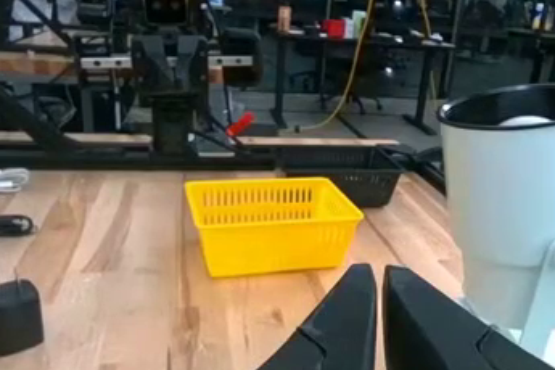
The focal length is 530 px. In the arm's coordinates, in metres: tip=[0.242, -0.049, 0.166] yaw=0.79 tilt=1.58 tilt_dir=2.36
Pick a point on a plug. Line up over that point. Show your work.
Plug: at (10, 300)
Spot straight below the gripper: below the image
Offset right in the image ≈ -0.220 m
Offset up in the image ≈ 0.204 m
Image right, in the arm's axes = (cos(yaw), sin(yaw)) = (cos(0.79), sin(0.79)) = (0.704, 0.710)
Image up, in the arm's axes = (-sin(yaw), cos(yaw)) = (-0.710, 0.704)
Move = offset right × image right + offset up × image up = -0.220 × (0.704, 0.710) + 0.204 × (-0.710, 0.704) = (-0.300, -0.013) m
Goal = tip + move = (0.242, -0.049) + (-0.300, -0.013) = (-0.058, -0.062) m
Distance to move = √((-0.300)² + (-0.013)²) = 0.300 m
Already lined up (within 0.02 m)? 0.300 ≥ 0.02, so no
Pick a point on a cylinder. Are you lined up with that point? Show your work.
Cylinder: at (525, 134)
Spot straight below the gripper: below the image
Offset right in the image ≈ 0.096 m
Offset up in the image ≈ 0.198 m
Image right, in the arm's axes = (cos(yaw), sin(yaw)) = (cos(0.79), sin(0.79)) = (0.704, 0.710)
Image up, in the arm's axes = (-sin(yaw), cos(yaw)) = (-0.710, 0.704)
Move = offset right × image right + offset up × image up = 0.096 × (0.704, 0.710) + 0.198 × (-0.710, 0.704) = (-0.073, 0.208) m
Goal = tip + move = (0.242, -0.049) + (-0.073, 0.208) = (0.169, 0.159) m
Distance to move = √((-0.073)² + 0.208²) = 0.220 m
Lined up (within 0.02 m)? 0.220 ≥ 0.02, so no
